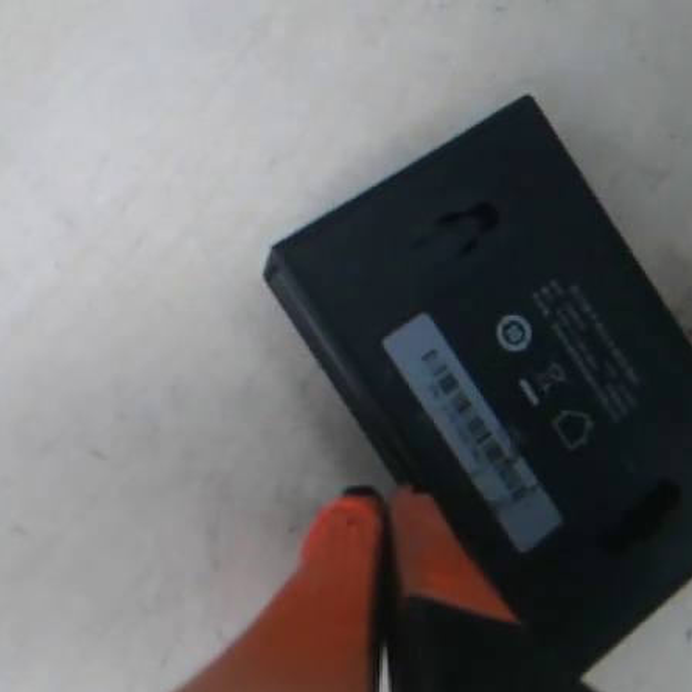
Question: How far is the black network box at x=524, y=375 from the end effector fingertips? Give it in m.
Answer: The black network box is 0.033 m away.

